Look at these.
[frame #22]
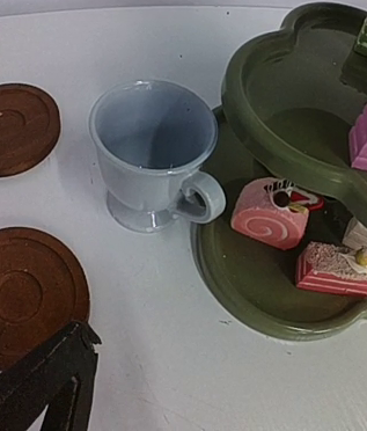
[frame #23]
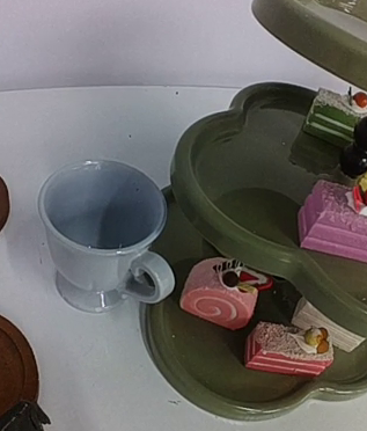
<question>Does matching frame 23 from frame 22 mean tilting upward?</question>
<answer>yes</answer>
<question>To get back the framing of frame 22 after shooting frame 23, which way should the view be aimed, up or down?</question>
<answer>down</answer>
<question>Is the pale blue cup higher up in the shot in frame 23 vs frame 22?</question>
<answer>no</answer>
